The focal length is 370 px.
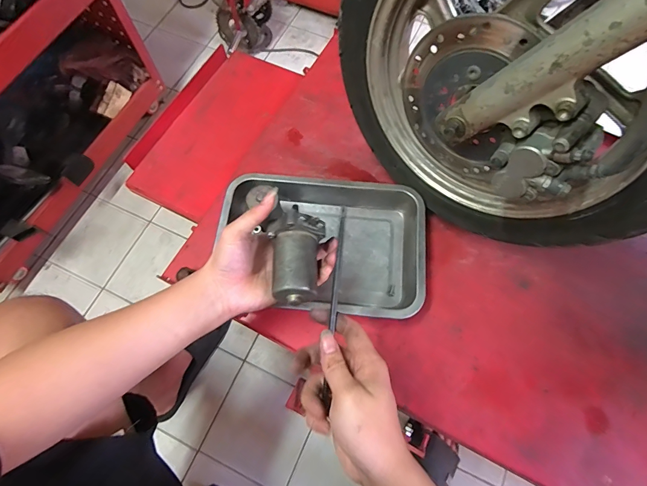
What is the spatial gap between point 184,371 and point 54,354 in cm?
47.4

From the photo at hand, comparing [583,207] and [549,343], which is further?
[549,343]

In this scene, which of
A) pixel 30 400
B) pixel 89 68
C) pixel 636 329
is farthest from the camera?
pixel 89 68

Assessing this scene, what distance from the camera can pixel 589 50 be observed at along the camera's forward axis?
0.261 meters

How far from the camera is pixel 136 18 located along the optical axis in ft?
4.074

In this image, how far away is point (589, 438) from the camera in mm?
487

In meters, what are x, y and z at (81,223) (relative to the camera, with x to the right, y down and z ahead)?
(-0.629, -0.049, 0.954)

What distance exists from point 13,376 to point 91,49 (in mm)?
928

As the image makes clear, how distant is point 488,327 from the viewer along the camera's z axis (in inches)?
21.07

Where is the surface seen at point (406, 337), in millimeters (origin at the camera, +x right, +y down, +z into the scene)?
(121, 138, 537)

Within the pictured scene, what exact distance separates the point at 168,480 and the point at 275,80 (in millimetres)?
675

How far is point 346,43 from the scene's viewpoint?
19.24 inches

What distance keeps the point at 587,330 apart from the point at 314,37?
1.128 metres

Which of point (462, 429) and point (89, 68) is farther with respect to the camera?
point (89, 68)

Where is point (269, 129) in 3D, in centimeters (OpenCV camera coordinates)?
(-10.0, -20.9, 67.8)

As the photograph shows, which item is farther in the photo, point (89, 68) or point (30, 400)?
point (89, 68)

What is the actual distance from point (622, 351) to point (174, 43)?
1.397m

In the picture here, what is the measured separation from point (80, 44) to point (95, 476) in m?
0.991

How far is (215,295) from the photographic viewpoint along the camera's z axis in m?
0.386

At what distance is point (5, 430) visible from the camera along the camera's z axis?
0.958ft

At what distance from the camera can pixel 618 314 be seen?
1.811 feet

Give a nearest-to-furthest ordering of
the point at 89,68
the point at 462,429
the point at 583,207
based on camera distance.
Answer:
the point at 583,207
the point at 462,429
the point at 89,68

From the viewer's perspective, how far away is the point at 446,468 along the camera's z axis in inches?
27.34
